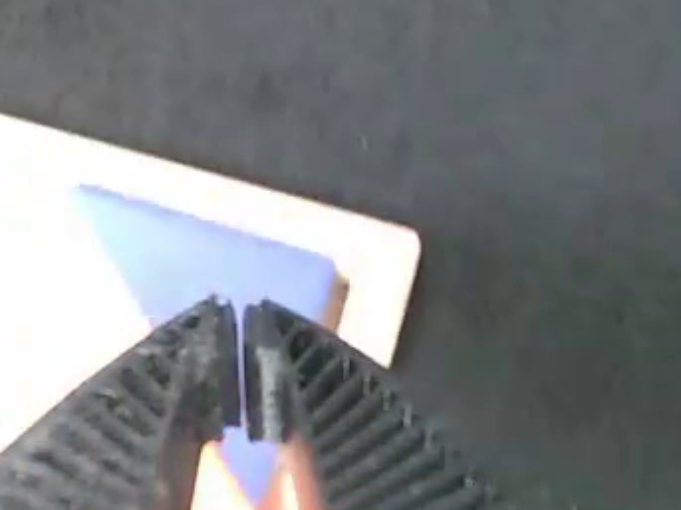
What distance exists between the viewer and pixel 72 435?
9.9 centimetres

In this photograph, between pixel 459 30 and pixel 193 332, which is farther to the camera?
pixel 459 30

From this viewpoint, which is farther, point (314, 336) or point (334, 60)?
point (334, 60)

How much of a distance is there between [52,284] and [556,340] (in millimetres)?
98

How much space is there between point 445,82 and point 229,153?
4.4cm

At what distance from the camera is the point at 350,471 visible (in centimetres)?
9.8

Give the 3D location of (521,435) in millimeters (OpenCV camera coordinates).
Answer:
(35, 35, 180)

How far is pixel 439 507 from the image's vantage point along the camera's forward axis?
0.303ft

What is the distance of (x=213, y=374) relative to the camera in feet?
0.387

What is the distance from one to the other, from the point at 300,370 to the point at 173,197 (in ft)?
0.204

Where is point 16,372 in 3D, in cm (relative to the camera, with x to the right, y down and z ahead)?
(-6.2, 2.2, 17.2)

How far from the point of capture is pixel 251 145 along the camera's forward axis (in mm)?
172

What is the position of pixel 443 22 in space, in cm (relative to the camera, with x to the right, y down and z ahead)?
(2.0, -4.5, 17.2)

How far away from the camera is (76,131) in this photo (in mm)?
170

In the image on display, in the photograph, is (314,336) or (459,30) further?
(459,30)

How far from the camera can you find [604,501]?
182 millimetres

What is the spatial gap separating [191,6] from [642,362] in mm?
111

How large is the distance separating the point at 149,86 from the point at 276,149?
0.089 feet

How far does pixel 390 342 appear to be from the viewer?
168 millimetres

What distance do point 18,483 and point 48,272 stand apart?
8.5 cm

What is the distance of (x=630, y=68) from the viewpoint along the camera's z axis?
0.174 meters
